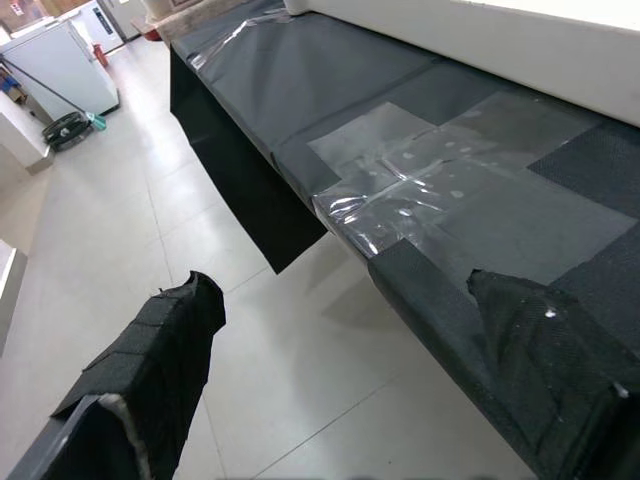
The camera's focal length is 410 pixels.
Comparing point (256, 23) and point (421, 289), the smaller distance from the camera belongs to point (421, 289).
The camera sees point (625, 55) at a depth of 15.1cm.
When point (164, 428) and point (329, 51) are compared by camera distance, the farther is point (329, 51).
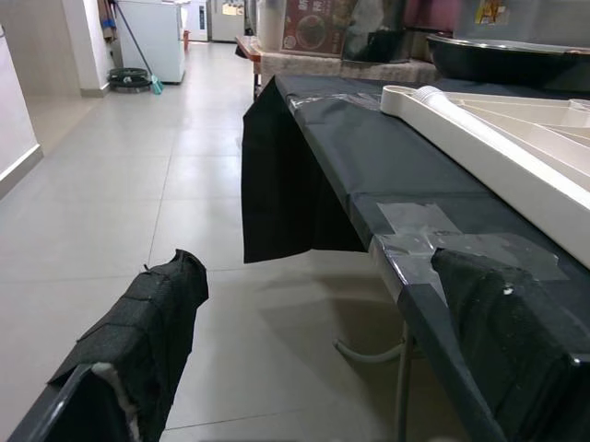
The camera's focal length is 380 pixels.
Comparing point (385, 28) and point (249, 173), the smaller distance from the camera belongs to point (249, 173).
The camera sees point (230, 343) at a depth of 97.7cm.
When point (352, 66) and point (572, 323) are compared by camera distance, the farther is point (352, 66).
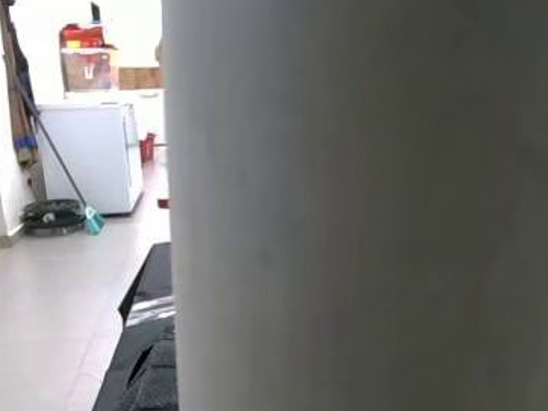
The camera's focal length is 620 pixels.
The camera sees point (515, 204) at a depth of 4.6cm.
